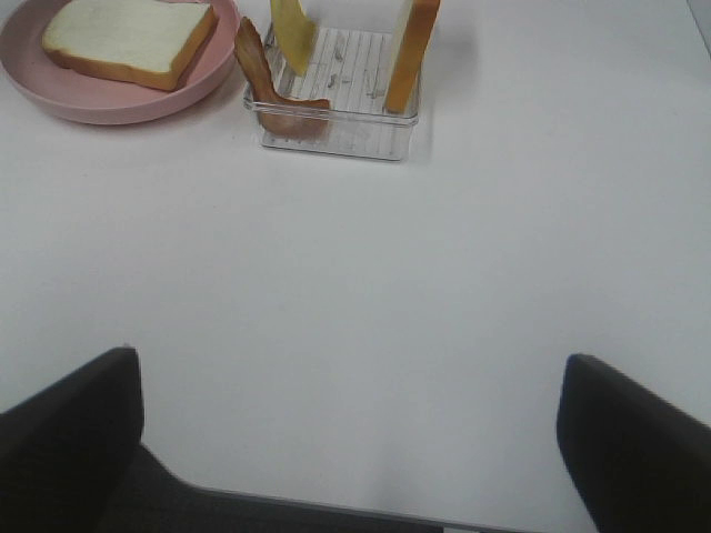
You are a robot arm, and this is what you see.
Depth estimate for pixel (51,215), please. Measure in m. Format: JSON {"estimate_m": 0.407}
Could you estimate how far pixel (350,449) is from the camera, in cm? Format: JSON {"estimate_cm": 31.9}
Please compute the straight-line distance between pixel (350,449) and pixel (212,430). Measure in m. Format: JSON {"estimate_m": 0.080}
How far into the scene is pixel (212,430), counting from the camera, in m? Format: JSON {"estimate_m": 0.323}
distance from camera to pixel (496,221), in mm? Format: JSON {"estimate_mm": 415}
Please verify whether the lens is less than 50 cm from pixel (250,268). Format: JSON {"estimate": true}
